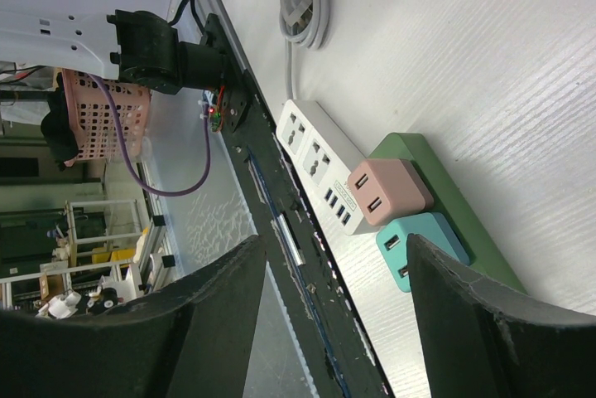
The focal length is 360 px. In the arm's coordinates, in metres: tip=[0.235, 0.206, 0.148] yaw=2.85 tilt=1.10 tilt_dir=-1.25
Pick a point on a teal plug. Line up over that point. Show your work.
Teal plug: pixel (426, 224)
Spot straight below the gripper: (491, 215)
Error right in the picture ≈ -0.014 m
Error up in the picture ≈ -0.003 m
Picture right, in the arm's axes = (cos(yaw), sin(yaw)) = (cos(2.85), sin(2.85)) = (-0.958, 0.287)
Picture up, in the arm's axes = (-sin(yaw), cos(yaw)) = (-0.287, -0.958)
Move = error right × picture right + error up × picture up = -0.014 × (-0.958, 0.287) + (-0.003) × (-0.287, -0.958) = (0.014, -0.001) m
New position = tip + move = (0.235, 0.206) + (0.014, -0.001) = (0.249, 0.205) m
Length of the move = √(0.014² + (-0.001)²) = 0.014 m
Lined up before the move (within 0.02 m)? 0.014 < 0.02, so yes
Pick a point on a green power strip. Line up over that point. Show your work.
Green power strip: pixel (405, 145)
Spot straight below the gripper: (491, 215)
Error right in the picture ≈ -0.052 m
Error up in the picture ≈ 0.048 m
Picture right, in the arm's axes = (cos(yaw), sin(yaw)) = (cos(2.85), sin(2.85)) = (-0.958, 0.287)
Picture up, in the arm's axes = (-sin(yaw), cos(yaw)) = (-0.287, -0.958)
Move = error right × picture right + error up × picture up = -0.052 × (-0.958, 0.287) + 0.048 × (-0.287, -0.958) = (0.036, -0.061) m
New position = tip + move = (0.235, 0.206) + (0.036, -0.061) = (0.271, 0.145) m
Length of the move = √(0.036² + (-0.061)²) = 0.071 m
Lined up before the move (within 0.02 m)? 0.071 ≥ 0.02, so no
